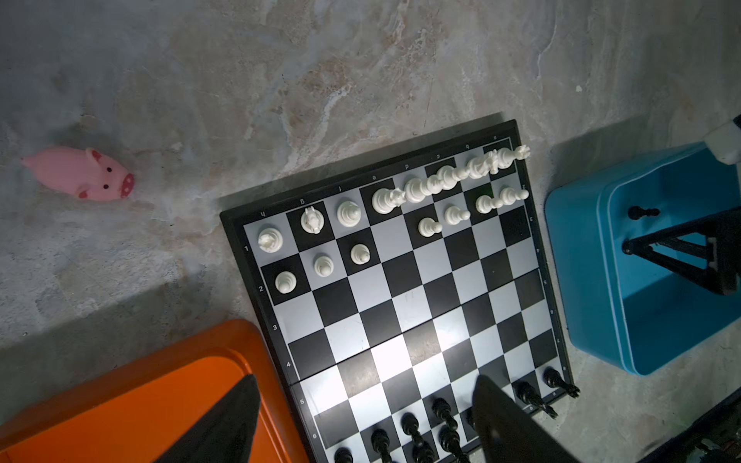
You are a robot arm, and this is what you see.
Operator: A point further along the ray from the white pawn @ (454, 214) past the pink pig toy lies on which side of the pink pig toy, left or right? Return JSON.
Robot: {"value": "left"}
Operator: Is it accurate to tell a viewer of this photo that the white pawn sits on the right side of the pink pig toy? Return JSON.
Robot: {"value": "yes"}
